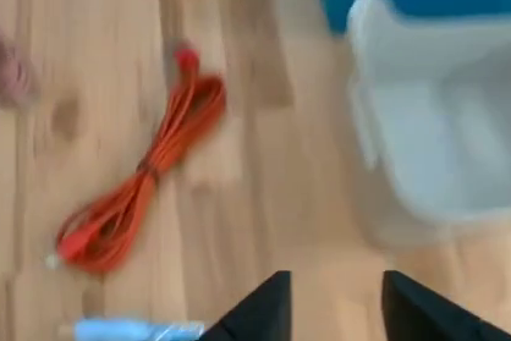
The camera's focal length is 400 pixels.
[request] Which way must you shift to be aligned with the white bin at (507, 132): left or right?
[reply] Right.
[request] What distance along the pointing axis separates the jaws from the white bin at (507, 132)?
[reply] 8.1 inches.
